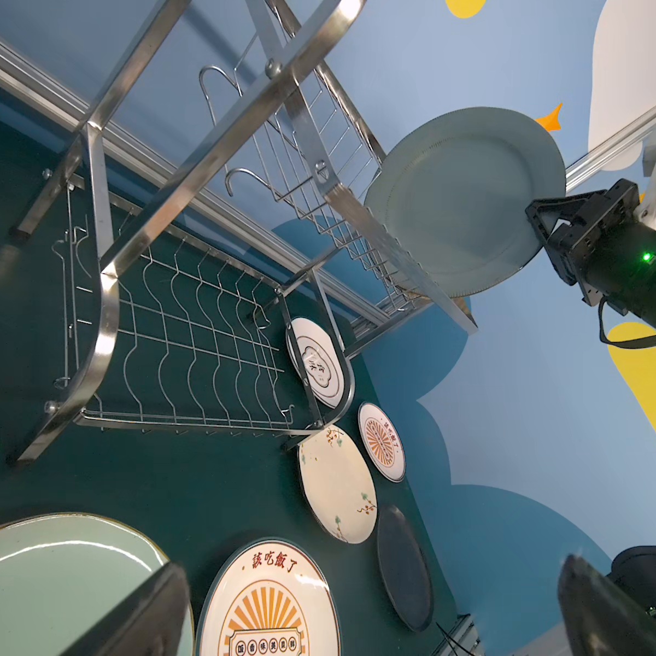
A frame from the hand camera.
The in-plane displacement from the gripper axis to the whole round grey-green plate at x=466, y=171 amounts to 9.8 centimetres right and 7.2 centimetres up.
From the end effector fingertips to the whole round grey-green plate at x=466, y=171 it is 38.5 centimetres.
